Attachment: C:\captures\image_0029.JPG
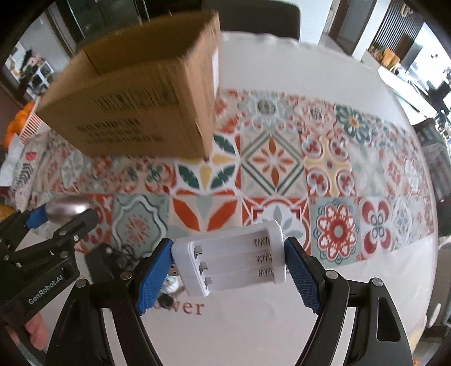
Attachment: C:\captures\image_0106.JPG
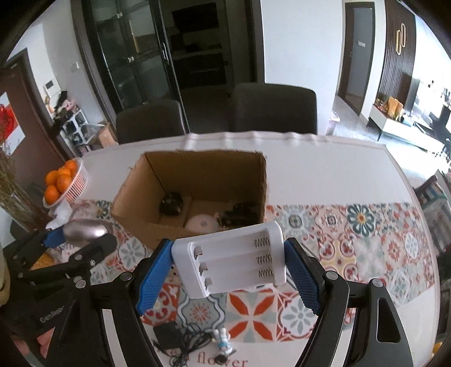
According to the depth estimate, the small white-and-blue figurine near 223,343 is 0.204 meters from the camera.
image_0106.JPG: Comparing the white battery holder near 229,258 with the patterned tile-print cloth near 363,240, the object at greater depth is the patterned tile-print cloth.
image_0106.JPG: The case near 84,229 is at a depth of 0.115 meters.
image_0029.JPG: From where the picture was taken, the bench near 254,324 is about 0.171 meters away.
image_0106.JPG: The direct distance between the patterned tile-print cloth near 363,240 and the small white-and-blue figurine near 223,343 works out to 0.356 meters.
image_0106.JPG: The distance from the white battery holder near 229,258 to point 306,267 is 0.051 meters.
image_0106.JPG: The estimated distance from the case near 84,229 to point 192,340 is 0.252 meters.
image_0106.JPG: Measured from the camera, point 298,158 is 0.467 meters away.
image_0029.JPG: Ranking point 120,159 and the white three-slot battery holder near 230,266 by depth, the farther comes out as point 120,159.
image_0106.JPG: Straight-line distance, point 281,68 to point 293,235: 1.201 meters.
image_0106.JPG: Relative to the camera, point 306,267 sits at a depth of 0.079 meters.
